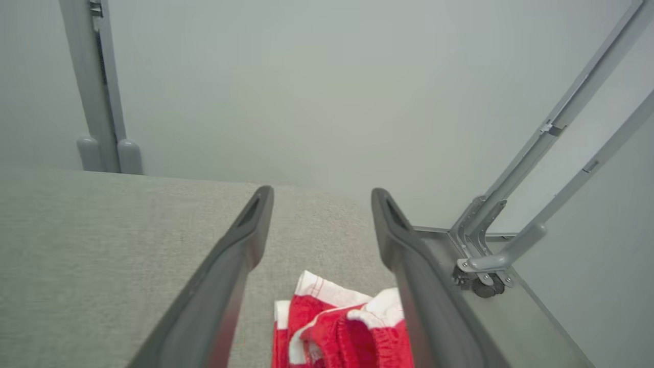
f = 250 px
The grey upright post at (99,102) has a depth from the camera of 0.44 meters.
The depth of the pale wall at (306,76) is 0.49 meters.
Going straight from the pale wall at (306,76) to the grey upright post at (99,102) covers 0.38 meters.
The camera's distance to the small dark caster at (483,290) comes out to 0.66 meters.
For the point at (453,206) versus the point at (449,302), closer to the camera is the point at (449,302).
